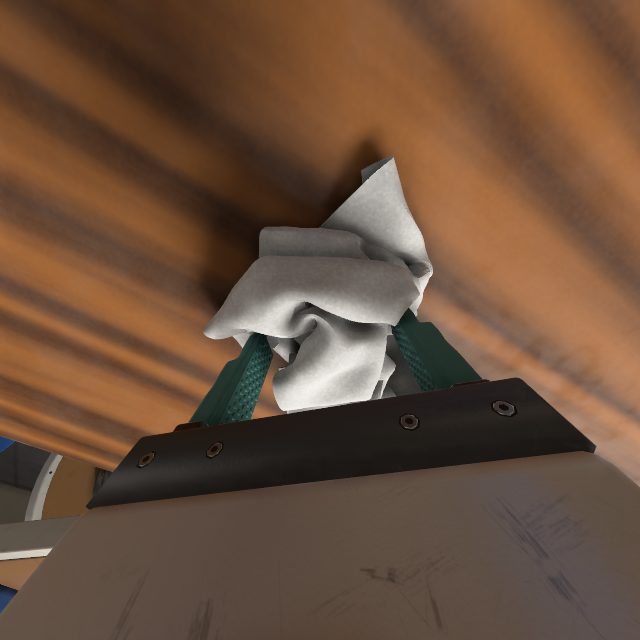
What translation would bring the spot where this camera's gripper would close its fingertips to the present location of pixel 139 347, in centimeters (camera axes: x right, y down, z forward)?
(-14.2, 1.3, 2.3)

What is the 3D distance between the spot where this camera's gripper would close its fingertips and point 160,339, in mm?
125

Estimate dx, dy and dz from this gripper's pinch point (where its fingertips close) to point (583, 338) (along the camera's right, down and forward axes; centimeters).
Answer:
(18.0, 0.5, 1.0)

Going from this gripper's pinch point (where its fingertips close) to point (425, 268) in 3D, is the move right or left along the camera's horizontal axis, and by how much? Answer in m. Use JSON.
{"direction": "right", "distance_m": 0.054}

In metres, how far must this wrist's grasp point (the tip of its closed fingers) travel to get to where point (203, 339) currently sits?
0.09

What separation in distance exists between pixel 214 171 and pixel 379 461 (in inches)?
5.85

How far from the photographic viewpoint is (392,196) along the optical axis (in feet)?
0.38

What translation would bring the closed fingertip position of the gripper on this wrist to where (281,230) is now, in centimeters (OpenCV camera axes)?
(-2.5, -5.5, -3.1)

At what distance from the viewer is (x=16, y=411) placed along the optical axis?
0.691 ft

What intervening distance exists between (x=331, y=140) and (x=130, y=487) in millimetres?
153

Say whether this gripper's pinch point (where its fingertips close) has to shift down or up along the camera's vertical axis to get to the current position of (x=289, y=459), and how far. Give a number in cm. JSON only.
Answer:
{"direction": "down", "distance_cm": 2.5}

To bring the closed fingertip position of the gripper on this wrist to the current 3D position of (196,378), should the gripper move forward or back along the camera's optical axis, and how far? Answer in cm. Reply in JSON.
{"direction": "forward", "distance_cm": 3.5}

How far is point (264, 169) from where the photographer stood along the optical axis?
0.12 meters

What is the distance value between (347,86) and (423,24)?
3.6cm

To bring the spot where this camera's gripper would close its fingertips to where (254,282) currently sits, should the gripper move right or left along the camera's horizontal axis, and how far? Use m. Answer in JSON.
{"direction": "left", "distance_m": 0.036}

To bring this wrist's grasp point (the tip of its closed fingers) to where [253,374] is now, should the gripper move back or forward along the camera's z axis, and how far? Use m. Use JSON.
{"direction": "back", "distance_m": 0.027}

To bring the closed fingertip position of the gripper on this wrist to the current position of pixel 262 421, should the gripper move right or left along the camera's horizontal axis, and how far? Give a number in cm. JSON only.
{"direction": "left", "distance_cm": 2.1}

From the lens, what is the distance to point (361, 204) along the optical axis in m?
0.12

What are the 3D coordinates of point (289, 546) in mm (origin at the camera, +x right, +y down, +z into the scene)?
(-5, 38, 39)

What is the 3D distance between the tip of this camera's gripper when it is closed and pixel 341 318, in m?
0.03
